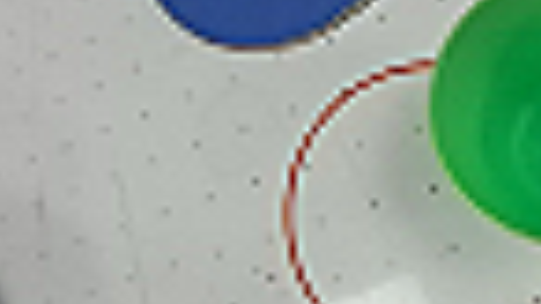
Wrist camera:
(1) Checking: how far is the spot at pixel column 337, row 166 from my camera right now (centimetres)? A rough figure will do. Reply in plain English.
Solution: In this image, the depth of the spot at pixel column 337, row 166 is roughly 26 centimetres.
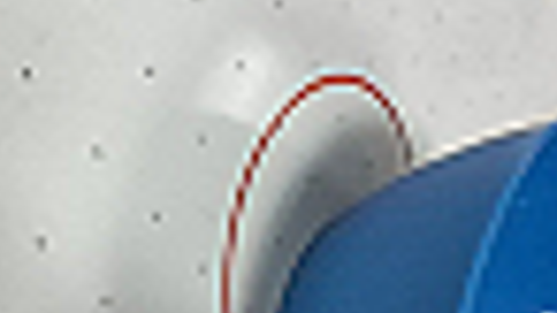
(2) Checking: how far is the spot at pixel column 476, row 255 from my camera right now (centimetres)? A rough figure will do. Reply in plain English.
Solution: In this image, the depth of the spot at pixel column 476, row 255 is roughly 16 centimetres.
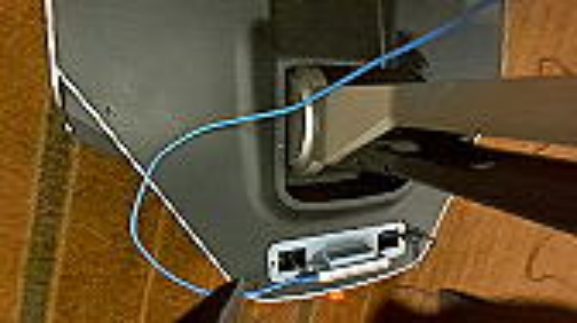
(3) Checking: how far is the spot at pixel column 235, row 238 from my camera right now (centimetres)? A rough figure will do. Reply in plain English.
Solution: In this image, the depth of the spot at pixel column 235, row 238 is roughly 38 centimetres.
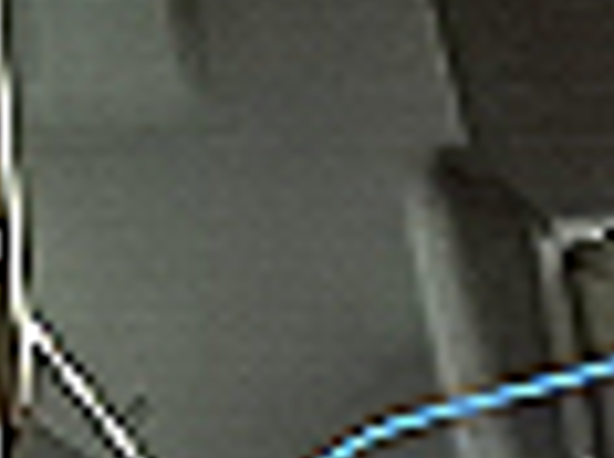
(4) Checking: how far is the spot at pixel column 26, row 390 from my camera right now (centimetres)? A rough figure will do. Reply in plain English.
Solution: In this image, the depth of the spot at pixel column 26, row 390 is roughly 40 centimetres.
